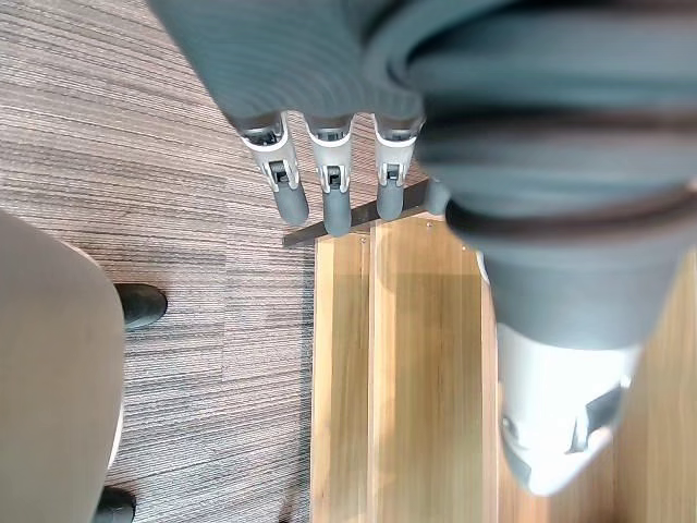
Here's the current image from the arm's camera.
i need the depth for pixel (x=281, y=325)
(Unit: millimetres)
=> 608 mm
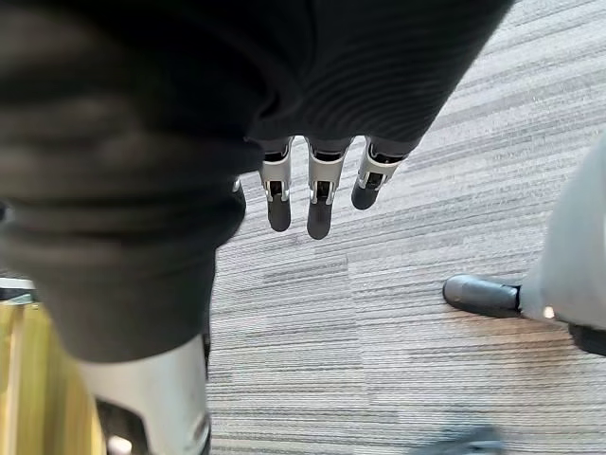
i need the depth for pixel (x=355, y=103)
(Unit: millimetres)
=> 66 mm
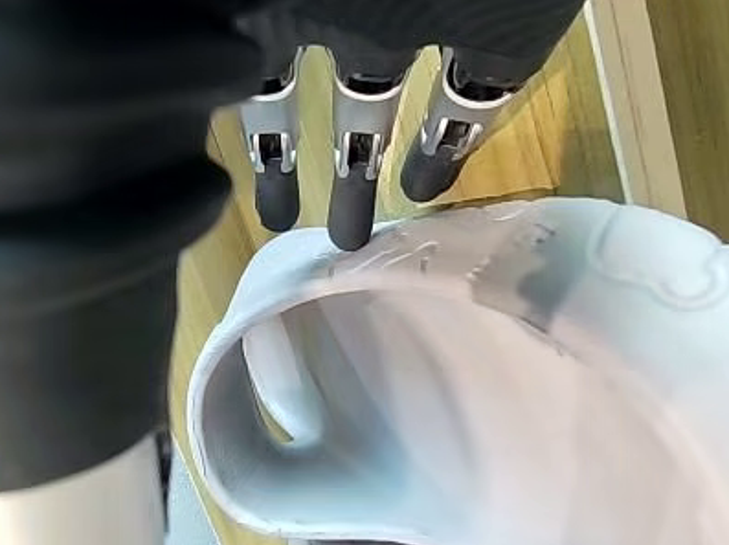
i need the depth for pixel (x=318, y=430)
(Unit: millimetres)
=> 206 mm
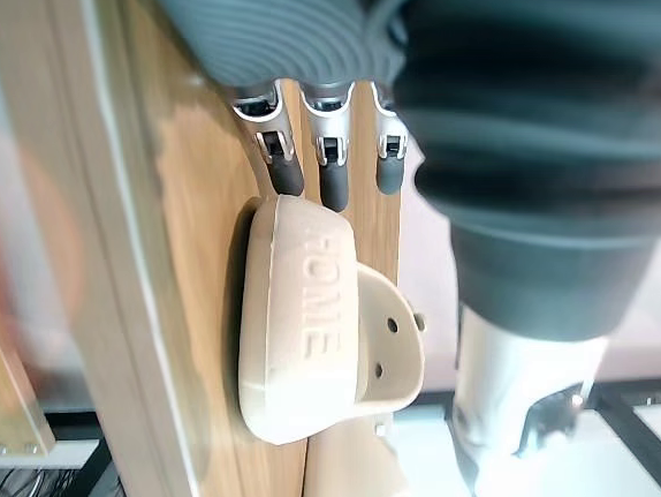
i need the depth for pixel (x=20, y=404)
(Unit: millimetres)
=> 349 mm
